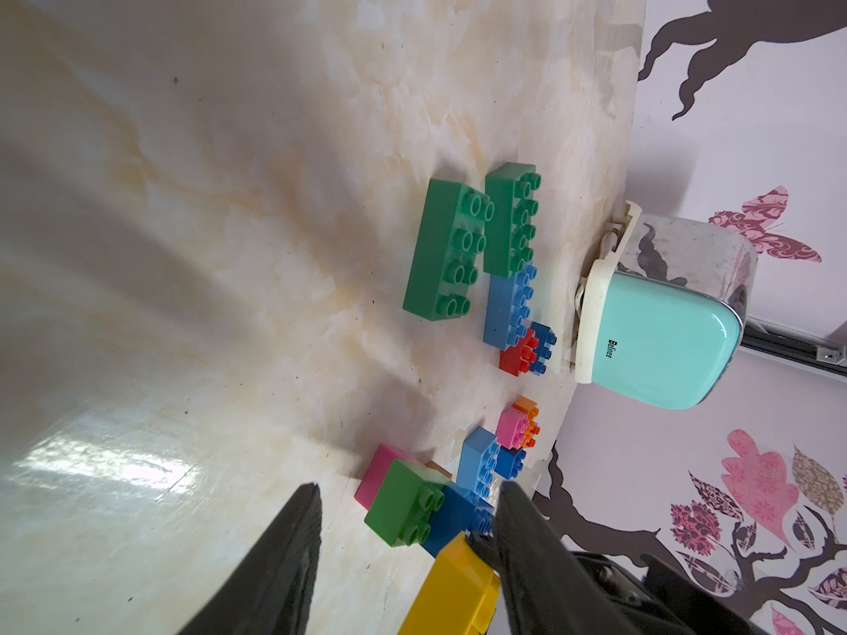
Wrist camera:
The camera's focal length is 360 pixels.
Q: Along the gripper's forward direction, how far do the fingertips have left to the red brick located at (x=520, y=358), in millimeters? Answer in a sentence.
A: The fingertips would draw level with the red brick located at (x=520, y=358) after a forward move of 202 millimeters.
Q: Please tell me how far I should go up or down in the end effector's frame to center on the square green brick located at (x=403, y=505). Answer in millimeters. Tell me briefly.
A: Move 68 millimeters down.
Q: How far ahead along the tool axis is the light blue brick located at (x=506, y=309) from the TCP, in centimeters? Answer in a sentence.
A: Counting only the direction the gripper points, the light blue brick located at (x=506, y=309) is ahead of the jaw tips by 16.9 centimeters.
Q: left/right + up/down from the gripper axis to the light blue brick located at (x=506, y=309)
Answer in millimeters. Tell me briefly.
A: Shift 76 millimeters right and 32 millimeters down.
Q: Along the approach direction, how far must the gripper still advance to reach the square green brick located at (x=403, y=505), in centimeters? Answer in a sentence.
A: Along the gripper's pointing direction, the square green brick located at (x=403, y=505) lies ahead of the fingertips by 4.8 centimeters.
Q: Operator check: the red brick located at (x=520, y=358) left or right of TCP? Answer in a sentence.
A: The red brick located at (x=520, y=358) is positioned to the gripper's right.
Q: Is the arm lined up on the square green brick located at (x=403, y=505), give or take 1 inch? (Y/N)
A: N
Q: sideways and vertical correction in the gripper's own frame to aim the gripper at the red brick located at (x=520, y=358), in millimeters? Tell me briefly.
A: Move 105 millimeters right and 96 millimeters down.
